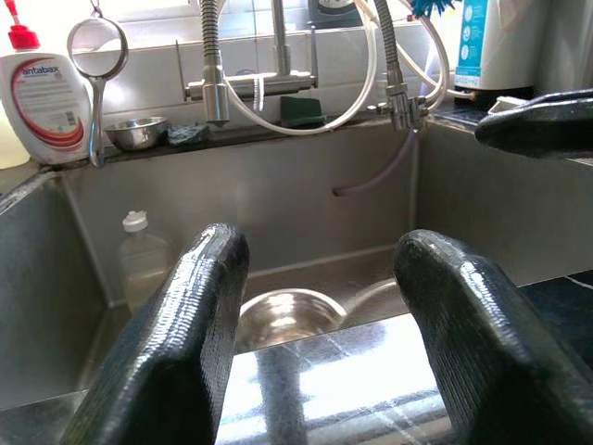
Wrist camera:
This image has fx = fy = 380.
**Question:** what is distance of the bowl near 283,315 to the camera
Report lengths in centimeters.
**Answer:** 50.1 cm

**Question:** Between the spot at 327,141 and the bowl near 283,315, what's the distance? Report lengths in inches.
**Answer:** 10.4 in

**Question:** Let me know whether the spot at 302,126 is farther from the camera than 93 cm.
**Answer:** no

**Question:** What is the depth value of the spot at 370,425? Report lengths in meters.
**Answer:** 0.114 m

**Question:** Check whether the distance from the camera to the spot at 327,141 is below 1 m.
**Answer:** yes

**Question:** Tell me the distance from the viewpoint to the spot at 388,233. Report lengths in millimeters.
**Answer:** 646 mm

